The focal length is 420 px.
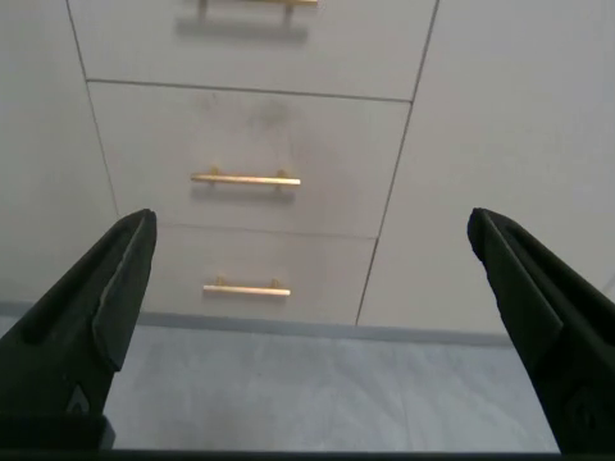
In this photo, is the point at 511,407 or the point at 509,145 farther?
the point at 511,407

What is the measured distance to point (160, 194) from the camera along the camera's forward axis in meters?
0.63

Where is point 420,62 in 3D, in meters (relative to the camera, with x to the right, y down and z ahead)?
(0.136, -0.204, 0.513)

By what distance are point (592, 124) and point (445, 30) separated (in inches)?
9.91

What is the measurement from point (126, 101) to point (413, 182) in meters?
0.41

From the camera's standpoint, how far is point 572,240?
2.376 feet

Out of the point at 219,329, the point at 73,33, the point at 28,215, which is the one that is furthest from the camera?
the point at 219,329

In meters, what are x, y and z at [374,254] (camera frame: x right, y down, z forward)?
(0.114, 0.041, 0.731)

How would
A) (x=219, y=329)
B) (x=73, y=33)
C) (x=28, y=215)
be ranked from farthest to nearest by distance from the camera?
1. (x=219, y=329)
2. (x=28, y=215)
3. (x=73, y=33)

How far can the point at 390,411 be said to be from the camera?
824mm

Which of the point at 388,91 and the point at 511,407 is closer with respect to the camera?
the point at 388,91

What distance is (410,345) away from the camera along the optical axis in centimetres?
93.5

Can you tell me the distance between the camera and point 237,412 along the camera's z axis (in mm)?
788

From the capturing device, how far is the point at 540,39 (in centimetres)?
49.8

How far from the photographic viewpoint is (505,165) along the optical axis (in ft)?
2.01

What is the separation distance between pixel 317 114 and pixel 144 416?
63.8cm

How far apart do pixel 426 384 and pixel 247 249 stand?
0.47 m

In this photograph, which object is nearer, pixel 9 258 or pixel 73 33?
pixel 73 33

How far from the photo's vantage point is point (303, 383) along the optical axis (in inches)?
33.26

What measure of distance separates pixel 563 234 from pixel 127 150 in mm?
699

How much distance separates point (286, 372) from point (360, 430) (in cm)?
18.0

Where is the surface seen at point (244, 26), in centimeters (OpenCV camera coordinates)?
(-7.3, -23.4, 47.3)

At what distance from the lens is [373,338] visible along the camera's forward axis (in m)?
0.93
